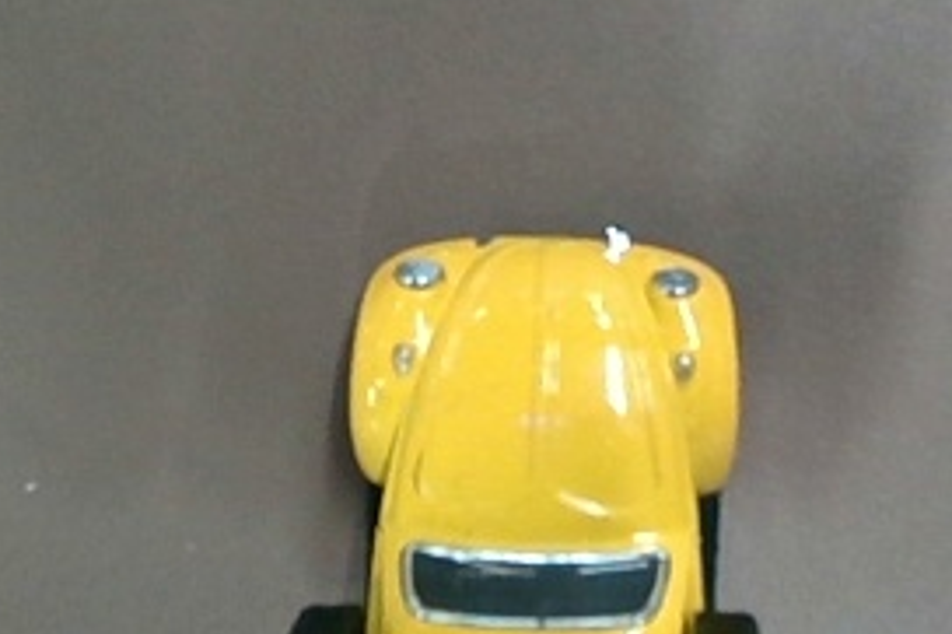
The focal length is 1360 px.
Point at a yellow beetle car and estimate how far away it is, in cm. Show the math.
Location: (533, 576)
Opposite edges: (370, 629), (685, 631)
Size in pixels = sqrt((685 - 370)^2 + (631 - 629)^2) = 315 px
True size: about 3.4 cm
Distance from the camera = focal length * true size / size in pixels = 1360 * 3.4 / 315 = 14.7 cm
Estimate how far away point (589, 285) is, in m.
0.16
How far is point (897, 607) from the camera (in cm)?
18.2
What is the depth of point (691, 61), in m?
0.18
